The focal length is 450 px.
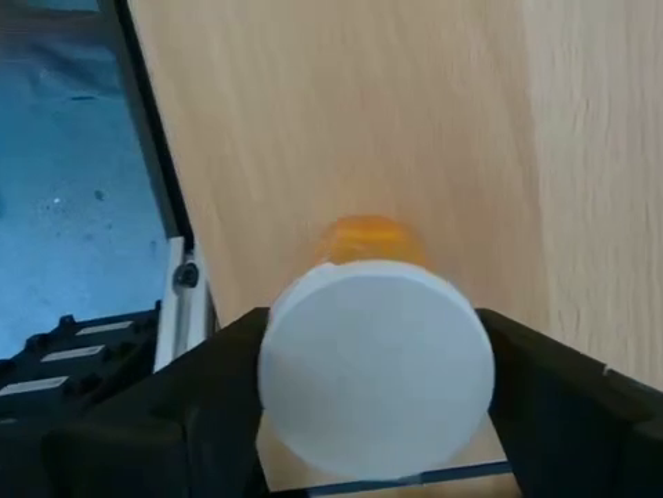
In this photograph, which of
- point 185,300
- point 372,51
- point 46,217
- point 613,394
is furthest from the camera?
point 46,217

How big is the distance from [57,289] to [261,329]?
4.057 feet

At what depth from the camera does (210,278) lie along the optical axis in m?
0.16

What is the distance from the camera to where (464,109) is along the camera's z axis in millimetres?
135

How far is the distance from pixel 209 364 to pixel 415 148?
3.76 inches

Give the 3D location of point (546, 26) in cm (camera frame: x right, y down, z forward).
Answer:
(6.2, -6.4, 12.7)

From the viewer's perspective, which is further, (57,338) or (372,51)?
(57,338)

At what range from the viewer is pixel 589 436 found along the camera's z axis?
0.214 feet

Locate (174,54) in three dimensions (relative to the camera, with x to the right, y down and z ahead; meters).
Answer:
(-0.048, -0.059, 0.137)

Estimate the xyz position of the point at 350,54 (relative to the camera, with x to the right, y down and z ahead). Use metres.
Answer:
(0.006, -0.058, 0.133)

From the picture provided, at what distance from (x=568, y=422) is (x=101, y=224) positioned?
1.15 m

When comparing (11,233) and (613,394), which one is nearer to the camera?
(613,394)

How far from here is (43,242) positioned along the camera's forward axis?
3.561 ft

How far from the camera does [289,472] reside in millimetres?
180

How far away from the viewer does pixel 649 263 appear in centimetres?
14.4

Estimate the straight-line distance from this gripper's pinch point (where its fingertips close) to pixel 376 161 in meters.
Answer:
0.06

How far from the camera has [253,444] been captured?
87 mm

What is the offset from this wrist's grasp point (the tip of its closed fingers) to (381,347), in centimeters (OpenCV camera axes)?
(-0.3, 0.0, -2.7)

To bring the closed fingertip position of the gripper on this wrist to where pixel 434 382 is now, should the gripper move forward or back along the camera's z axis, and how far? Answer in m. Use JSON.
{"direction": "back", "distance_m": 0.026}

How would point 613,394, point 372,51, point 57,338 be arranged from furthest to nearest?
point 57,338
point 372,51
point 613,394

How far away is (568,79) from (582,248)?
5.3 cm

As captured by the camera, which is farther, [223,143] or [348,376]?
[223,143]

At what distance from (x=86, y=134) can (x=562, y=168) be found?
108.3cm

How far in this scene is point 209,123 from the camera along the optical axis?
0.14 m

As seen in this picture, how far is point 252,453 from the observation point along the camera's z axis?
3.40 inches

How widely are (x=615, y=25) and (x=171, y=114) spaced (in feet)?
0.44

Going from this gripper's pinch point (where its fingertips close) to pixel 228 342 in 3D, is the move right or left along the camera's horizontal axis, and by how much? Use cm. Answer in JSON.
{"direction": "left", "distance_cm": 3.1}
